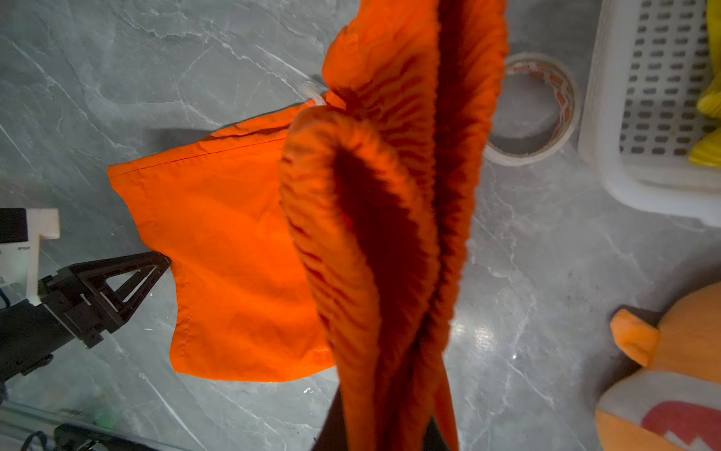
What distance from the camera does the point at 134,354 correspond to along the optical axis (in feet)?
1.271

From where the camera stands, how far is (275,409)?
34.1 centimetres

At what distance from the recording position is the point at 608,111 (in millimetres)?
146

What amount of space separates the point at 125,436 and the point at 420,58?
2.144ft

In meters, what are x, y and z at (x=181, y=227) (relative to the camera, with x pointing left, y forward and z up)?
(0.246, 0.314, -0.012)

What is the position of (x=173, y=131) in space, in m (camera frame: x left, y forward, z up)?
(0.273, 0.335, 0.107)

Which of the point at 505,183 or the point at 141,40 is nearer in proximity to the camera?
the point at 505,183

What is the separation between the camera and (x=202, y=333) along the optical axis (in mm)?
317

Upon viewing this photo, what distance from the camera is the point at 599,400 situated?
23.8cm

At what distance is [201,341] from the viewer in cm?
31.5

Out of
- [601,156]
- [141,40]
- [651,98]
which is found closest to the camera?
[601,156]

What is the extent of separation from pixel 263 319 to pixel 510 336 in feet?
0.917

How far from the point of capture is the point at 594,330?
253 millimetres

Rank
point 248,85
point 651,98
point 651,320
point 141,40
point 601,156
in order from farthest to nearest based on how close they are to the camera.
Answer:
point 141,40, point 248,85, point 651,320, point 651,98, point 601,156

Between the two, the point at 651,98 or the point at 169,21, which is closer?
the point at 651,98

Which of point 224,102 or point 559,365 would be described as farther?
point 224,102

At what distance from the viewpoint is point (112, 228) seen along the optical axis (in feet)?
1.223

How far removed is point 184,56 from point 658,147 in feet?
1.719

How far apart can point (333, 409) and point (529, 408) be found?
1.018ft

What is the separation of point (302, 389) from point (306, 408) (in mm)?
26

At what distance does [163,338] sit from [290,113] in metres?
0.363

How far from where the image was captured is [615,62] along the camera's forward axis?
14.3 cm

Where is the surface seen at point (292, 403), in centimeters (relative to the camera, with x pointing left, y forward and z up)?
(11.3, 33.4, -23.3)
